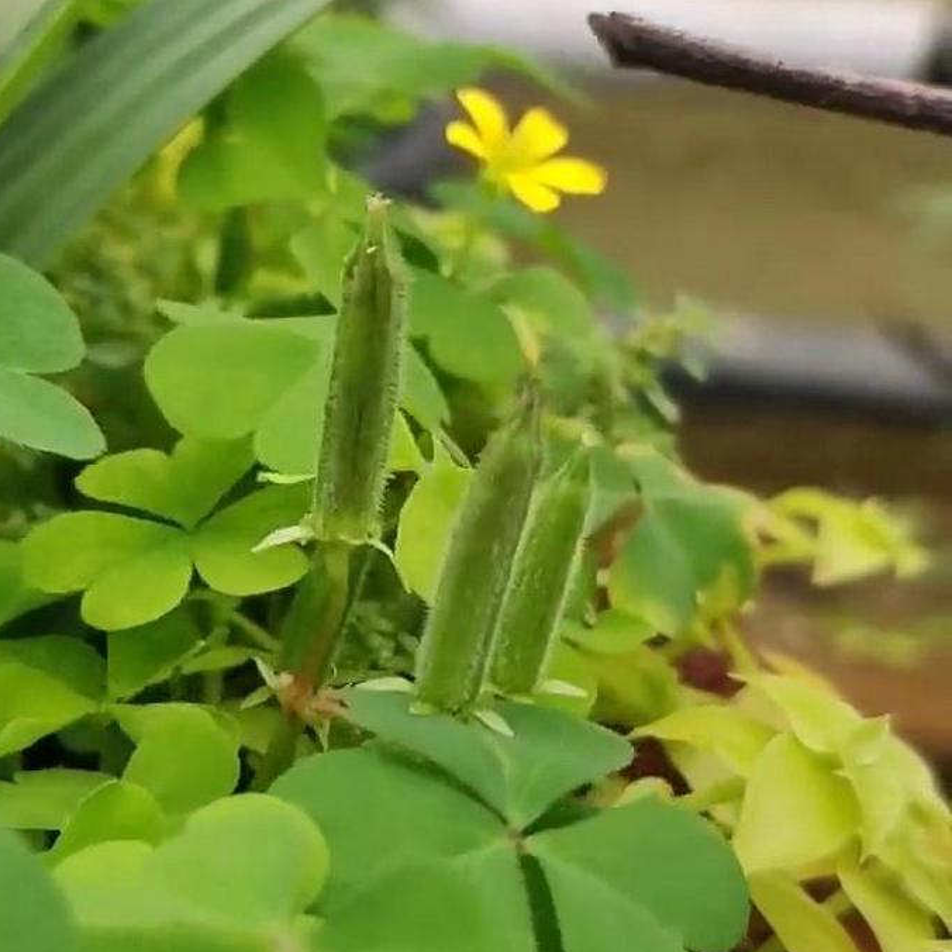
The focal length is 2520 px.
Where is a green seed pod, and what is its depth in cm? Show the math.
Pixel: (361, 387)
Opposite edges: (344, 540), (383, 200)
Apparent size = √((383 − 344)² + (540 − 200)²) = 342 px
True size ≈ 1.5 cm
Distance = focal length × true size / apparent size = 2520 × 1.5 / 342 = 11.1 cm
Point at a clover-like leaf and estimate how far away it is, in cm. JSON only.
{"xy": [572, 855], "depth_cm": 11.6}
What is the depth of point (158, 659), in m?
0.139
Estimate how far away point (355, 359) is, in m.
0.112
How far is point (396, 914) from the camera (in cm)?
10.4
